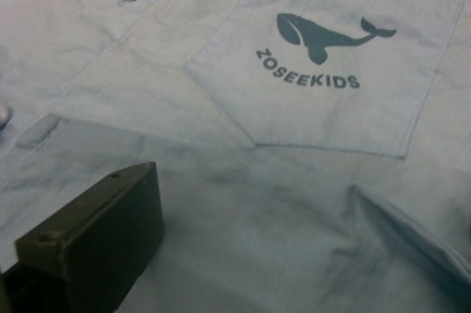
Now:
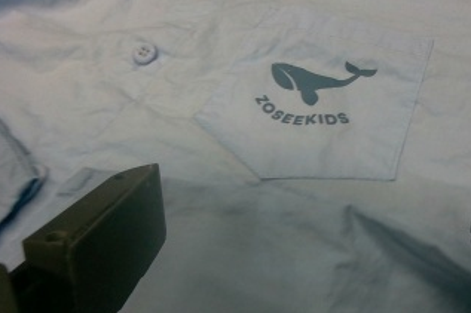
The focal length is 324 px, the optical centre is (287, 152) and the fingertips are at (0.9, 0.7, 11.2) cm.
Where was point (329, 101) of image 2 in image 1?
[339, 61]
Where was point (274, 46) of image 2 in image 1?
out of view
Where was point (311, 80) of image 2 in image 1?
[321, 36]
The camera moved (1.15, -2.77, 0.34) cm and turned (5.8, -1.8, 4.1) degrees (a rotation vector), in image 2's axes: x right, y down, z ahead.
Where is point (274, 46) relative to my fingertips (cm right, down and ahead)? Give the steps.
In image 1: out of view, so can't triangulate
Depth by eye ≈ 16.1 cm
Right of the camera = (x - centre x) · depth / focal length = (274 - 287) · 16.1 / 324 = -0.6 cm
Down from the camera = (y - centre y) · depth / focal length = (46 - 152) · 16.1 / 324 = -5.3 cm
From the fingertips = (right, down, depth) - fingertips = (-0.6, -5.3, 16.1) - (0.9, 0.7, 11.2) = (-1.5, -6.0, 4.9) cm
Would closing now pinch that exact spot? no
